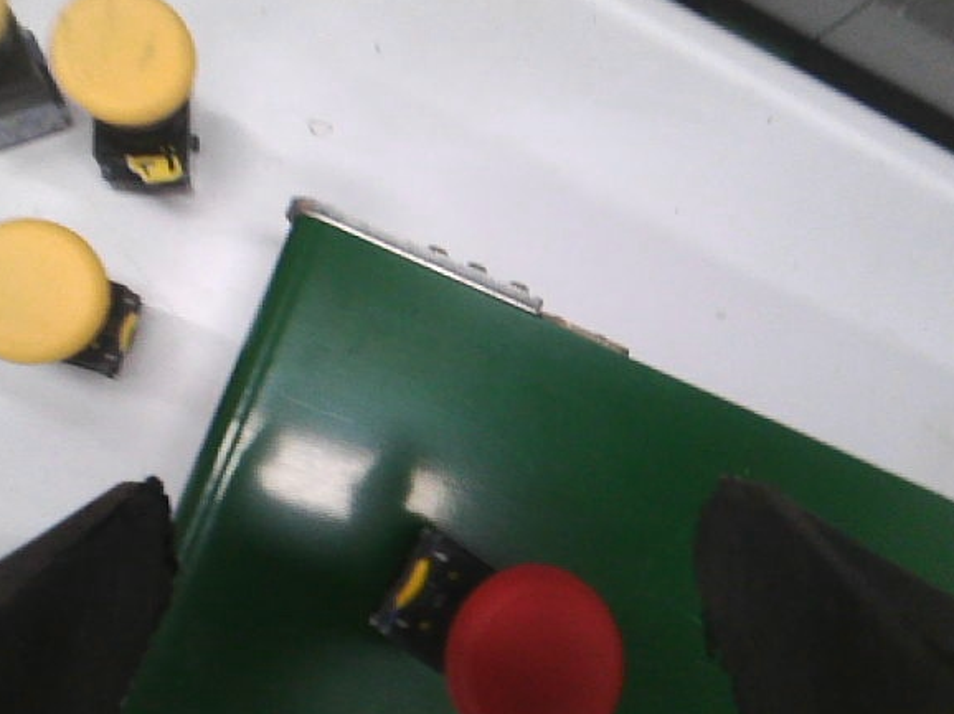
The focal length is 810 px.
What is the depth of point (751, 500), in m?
0.101
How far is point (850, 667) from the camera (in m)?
0.078
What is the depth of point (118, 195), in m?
0.289
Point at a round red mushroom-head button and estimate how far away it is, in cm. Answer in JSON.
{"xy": [533, 650], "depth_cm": 18.4}
